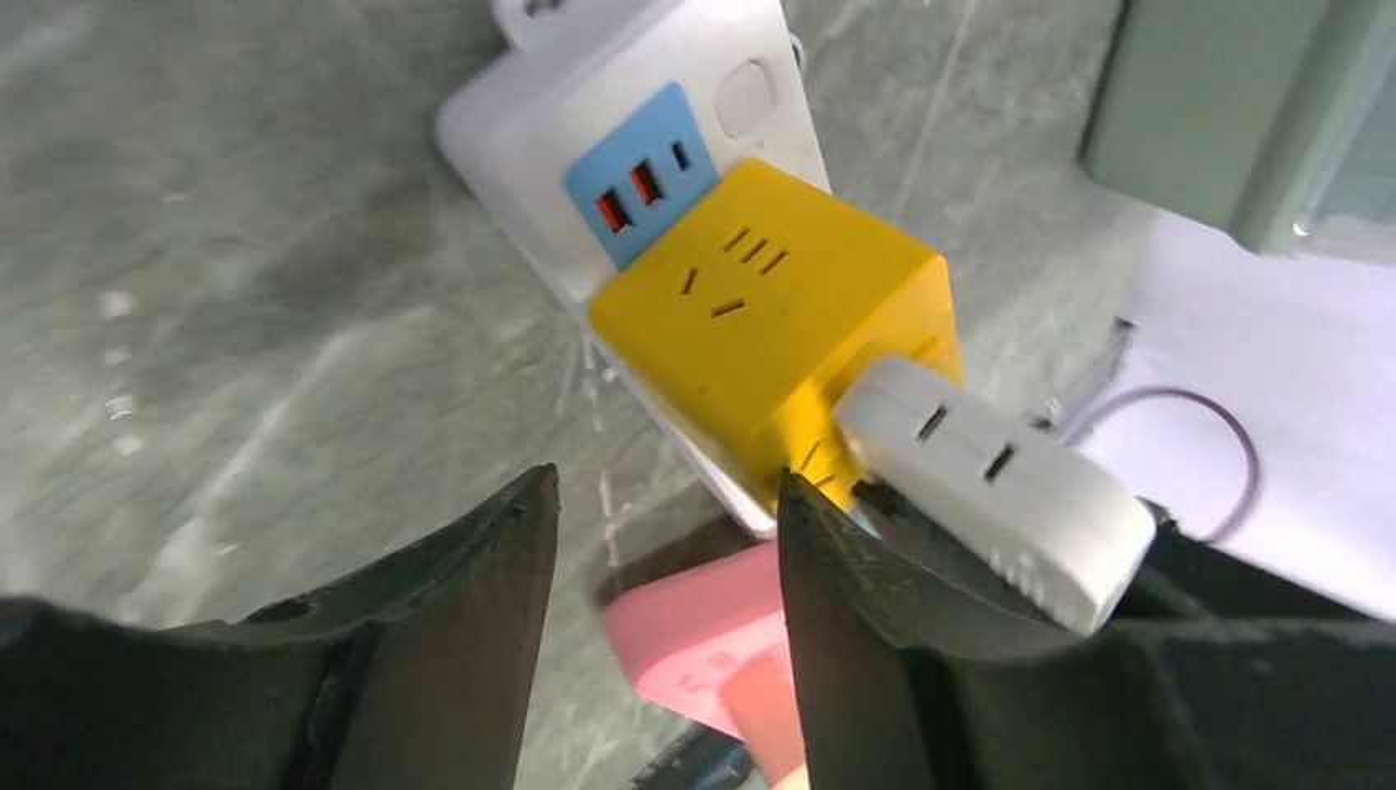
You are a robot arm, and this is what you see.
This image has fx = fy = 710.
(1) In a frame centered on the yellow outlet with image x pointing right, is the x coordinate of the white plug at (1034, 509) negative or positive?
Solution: positive
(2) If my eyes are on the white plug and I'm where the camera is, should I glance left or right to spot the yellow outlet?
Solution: left
